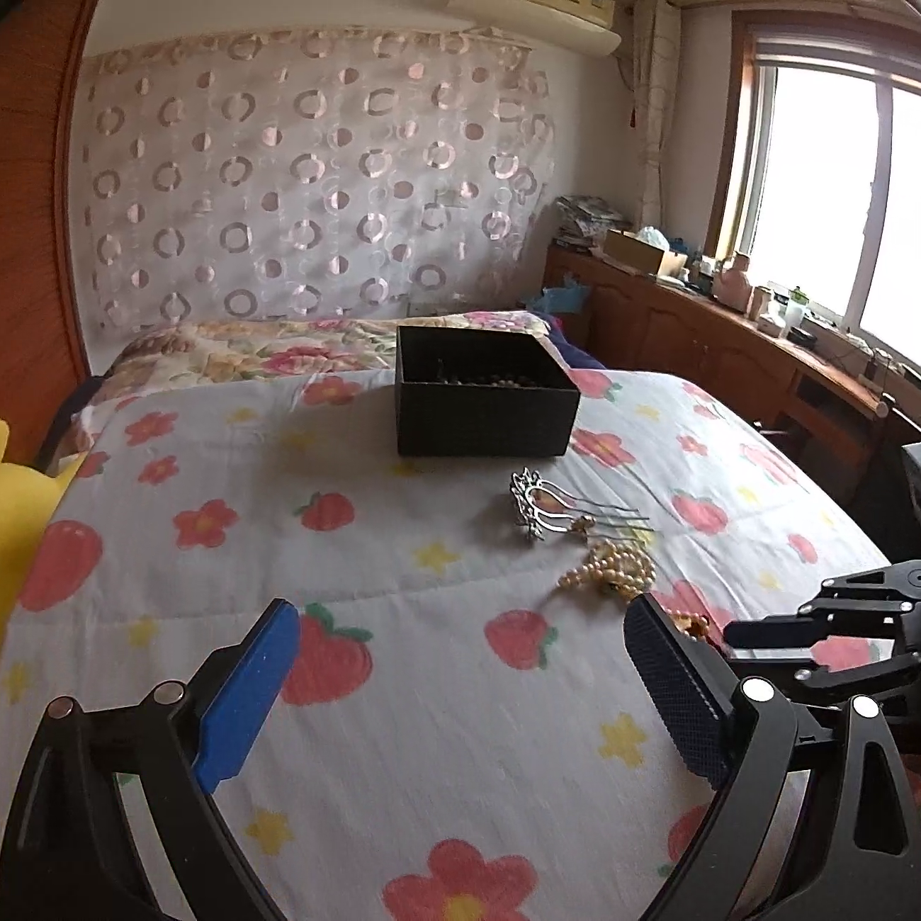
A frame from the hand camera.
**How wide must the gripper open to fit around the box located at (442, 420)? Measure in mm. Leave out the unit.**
126

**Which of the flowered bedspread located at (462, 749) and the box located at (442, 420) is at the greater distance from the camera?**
box

